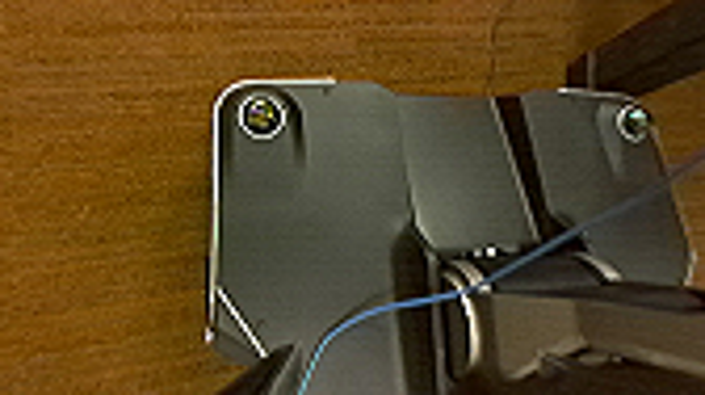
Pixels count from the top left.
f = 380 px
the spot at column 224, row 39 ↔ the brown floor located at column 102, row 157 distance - 31 cm.
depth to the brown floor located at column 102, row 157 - 66 cm.
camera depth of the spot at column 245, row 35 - 74 cm.
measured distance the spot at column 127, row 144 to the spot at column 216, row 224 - 38 cm.
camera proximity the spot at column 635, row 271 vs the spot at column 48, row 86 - The spot at column 635, row 271.
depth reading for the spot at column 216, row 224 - 41 cm.
